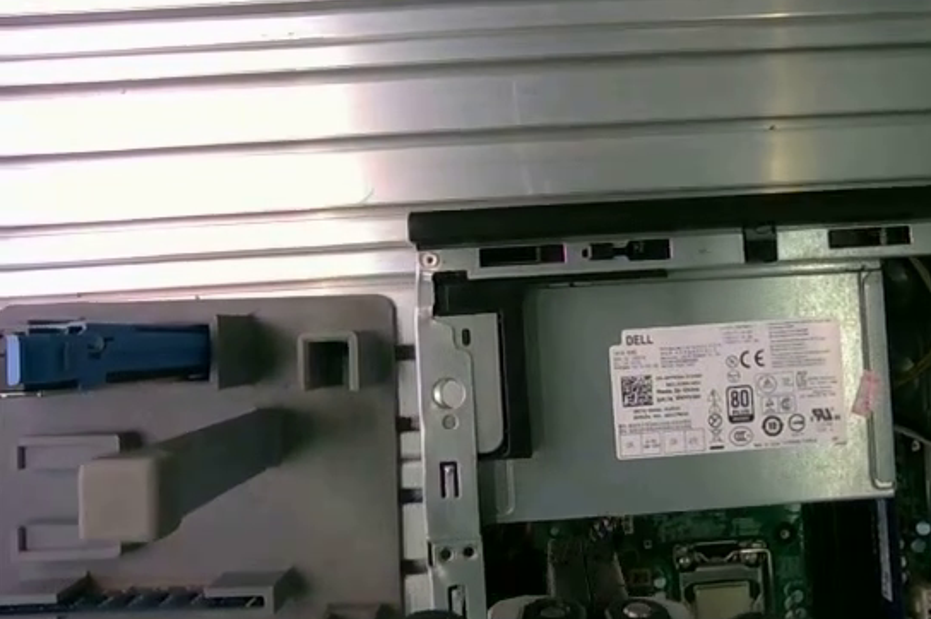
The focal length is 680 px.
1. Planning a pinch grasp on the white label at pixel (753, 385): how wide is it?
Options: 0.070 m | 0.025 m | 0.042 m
0.042 m
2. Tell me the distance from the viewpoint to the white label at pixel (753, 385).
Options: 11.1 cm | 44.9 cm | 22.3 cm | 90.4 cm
22.3 cm
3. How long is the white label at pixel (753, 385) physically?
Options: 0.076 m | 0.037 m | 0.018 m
0.076 m
